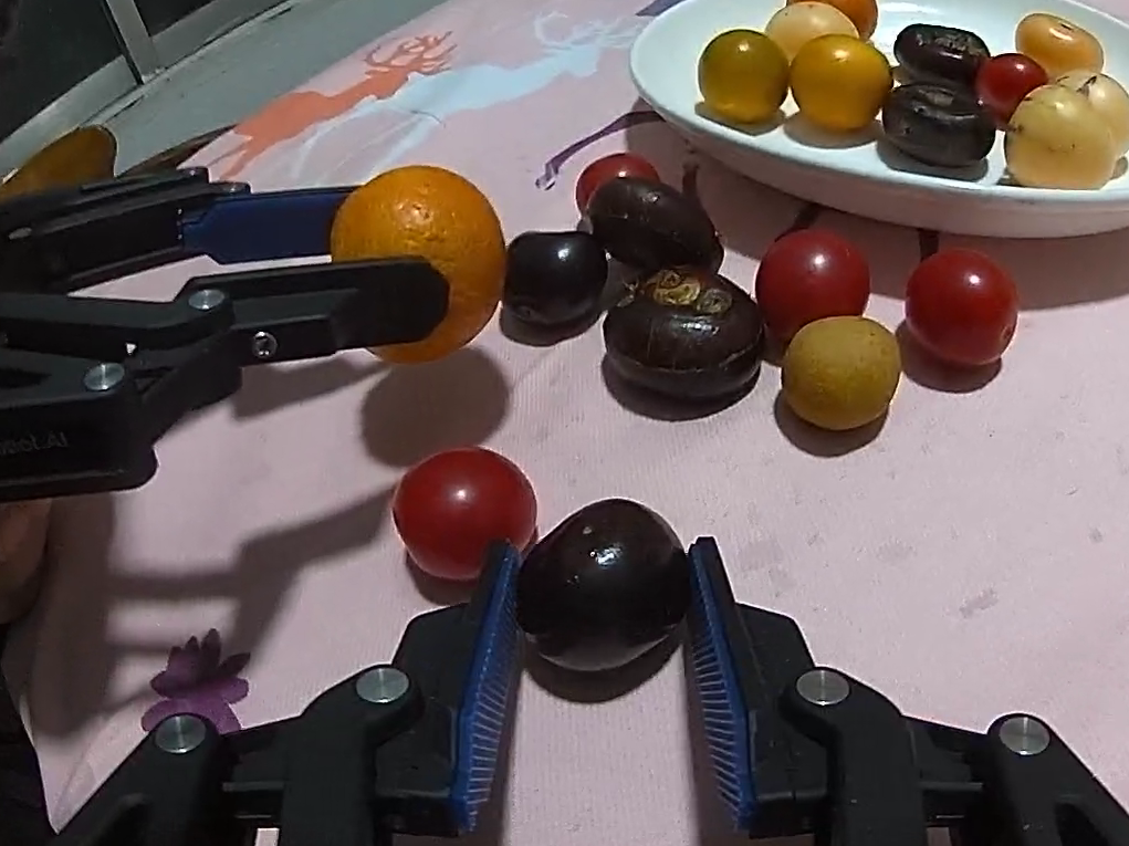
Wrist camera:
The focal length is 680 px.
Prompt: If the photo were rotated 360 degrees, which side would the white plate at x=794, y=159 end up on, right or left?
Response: right

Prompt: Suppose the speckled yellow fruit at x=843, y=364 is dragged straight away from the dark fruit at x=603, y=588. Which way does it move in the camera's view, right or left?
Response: right

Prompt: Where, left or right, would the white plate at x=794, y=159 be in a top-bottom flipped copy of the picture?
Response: right

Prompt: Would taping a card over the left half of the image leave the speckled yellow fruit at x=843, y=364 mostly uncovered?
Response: yes

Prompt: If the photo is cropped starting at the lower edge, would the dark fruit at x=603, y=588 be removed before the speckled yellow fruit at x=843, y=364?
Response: yes

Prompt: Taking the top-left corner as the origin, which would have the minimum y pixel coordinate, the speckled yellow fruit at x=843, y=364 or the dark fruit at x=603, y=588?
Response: the speckled yellow fruit

